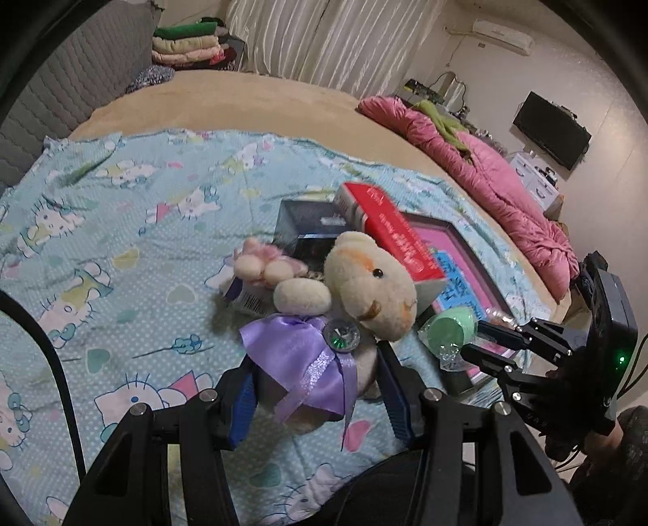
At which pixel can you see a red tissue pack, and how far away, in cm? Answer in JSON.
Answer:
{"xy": [389, 235], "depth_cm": 26.2}

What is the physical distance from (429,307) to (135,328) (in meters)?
0.327

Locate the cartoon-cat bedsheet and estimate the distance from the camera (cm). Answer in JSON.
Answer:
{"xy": [122, 227], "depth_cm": 24.2}

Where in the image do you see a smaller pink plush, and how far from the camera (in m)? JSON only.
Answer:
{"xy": [263, 263], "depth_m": 0.198}

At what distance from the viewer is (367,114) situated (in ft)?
3.371

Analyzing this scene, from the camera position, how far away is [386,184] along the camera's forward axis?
0.560 m

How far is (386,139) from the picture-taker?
0.857 meters

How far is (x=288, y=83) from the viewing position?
1.147 meters

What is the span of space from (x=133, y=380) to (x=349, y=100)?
171.6 centimetres

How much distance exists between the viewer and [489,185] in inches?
31.35

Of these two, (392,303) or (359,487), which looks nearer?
(392,303)

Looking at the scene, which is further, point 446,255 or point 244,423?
point 446,255

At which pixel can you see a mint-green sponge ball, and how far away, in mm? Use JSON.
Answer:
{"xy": [448, 328], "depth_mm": 201}

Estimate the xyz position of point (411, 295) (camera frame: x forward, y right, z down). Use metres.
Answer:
(0.112, 0.042, 0.006)

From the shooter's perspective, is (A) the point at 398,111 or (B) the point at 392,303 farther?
(A) the point at 398,111

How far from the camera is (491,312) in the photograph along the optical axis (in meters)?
0.351

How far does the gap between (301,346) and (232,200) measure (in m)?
0.318

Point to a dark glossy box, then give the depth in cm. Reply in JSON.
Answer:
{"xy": [308, 227], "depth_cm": 26.5}

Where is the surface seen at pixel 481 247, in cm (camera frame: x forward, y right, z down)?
(53.0, 40.2, -9.0)

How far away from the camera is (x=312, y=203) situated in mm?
298

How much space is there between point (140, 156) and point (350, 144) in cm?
56.6

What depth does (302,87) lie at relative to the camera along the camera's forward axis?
45.54 inches

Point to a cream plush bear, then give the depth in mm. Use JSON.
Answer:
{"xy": [365, 291], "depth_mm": 101}
